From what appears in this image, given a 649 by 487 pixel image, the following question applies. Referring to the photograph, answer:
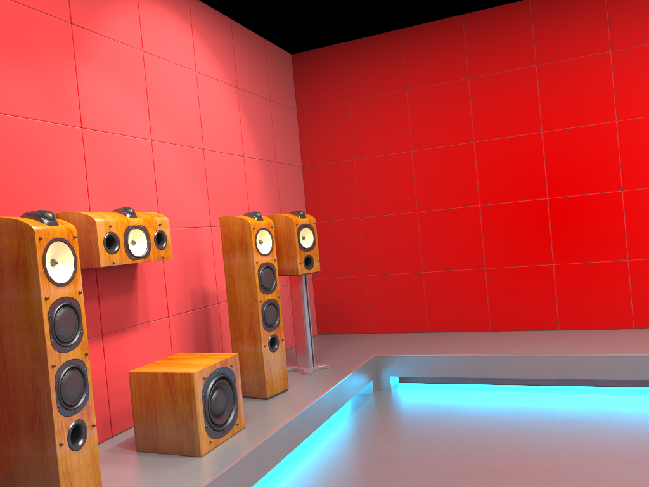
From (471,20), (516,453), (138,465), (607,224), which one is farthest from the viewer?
(471,20)

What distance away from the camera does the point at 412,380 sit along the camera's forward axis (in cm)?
409

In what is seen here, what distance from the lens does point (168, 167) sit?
129 inches

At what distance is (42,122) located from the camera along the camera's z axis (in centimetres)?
249

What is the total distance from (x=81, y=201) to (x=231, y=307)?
100 centimetres

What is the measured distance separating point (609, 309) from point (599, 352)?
2.46 ft

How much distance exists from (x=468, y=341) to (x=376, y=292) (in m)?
0.94

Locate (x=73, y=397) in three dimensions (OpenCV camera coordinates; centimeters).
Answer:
(-83, 51, 185)

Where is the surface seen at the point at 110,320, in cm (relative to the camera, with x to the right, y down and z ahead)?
(-105, 38, 277)

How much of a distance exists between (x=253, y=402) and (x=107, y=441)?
0.76m

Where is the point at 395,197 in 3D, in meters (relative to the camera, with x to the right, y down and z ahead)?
(0.59, -0.38, 4.69)

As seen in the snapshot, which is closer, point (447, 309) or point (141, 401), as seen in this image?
point (141, 401)

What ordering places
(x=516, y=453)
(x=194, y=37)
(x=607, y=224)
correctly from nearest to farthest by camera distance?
1. (x=516, y=453)
2. (x=194, y=37)
3. (x=607, y=224)

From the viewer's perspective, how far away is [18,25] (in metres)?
2.42

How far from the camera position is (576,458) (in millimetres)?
2594

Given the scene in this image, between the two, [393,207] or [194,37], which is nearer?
[194,37]

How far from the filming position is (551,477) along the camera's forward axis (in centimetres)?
242

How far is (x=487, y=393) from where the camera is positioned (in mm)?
3679

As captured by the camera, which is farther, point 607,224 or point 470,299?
point 470,299

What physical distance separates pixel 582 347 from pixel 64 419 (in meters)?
3.12

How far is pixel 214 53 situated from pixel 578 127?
2670mm

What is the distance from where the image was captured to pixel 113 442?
264 centimetres

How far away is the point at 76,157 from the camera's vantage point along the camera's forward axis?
2.65 m
